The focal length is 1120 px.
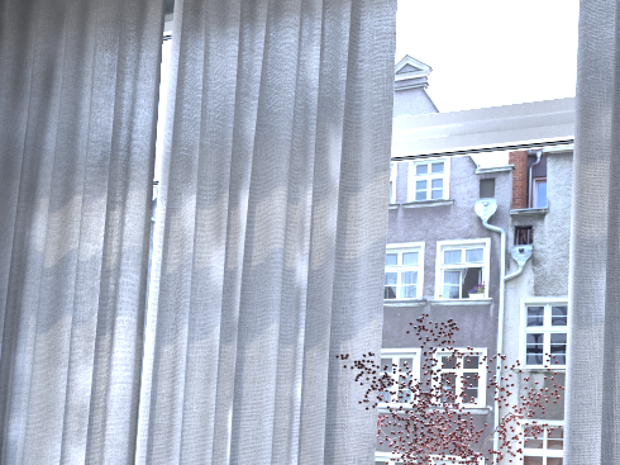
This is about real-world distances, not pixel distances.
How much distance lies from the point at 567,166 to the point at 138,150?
3.75 feet

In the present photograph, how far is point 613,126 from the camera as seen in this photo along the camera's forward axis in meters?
2.46

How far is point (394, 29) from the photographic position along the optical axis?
2.82m

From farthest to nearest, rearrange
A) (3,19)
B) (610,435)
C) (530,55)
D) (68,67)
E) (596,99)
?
(3,19), (68,67), (530,55), (596,99), (610,435)

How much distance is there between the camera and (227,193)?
9.61ft

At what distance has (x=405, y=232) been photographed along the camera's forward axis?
3.10 meters

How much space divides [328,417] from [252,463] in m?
0.24

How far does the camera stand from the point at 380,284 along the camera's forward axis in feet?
8.83

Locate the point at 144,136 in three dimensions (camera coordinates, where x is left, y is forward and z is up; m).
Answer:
(0.46, 3.14, 0.27)

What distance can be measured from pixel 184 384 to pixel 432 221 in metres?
0.80

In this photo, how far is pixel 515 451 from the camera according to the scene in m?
2.83

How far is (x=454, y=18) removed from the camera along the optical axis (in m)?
3.18

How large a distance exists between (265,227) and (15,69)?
3.51ft

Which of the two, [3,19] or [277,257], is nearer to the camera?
[277,257]

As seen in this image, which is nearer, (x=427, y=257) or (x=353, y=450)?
(x=353, y=450)

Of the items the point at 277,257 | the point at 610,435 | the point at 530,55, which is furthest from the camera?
the point at 530,55

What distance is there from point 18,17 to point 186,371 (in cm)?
130

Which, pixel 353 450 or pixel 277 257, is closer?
pixel 353 450

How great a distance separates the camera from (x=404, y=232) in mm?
3103

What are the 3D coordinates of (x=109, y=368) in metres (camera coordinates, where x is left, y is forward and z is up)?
(0.54, 2.98, -0.36)

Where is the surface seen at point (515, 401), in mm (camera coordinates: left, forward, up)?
(-512, 2862, -424)

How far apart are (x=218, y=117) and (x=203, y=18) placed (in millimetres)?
313

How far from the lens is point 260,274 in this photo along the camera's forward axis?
2.79 metres
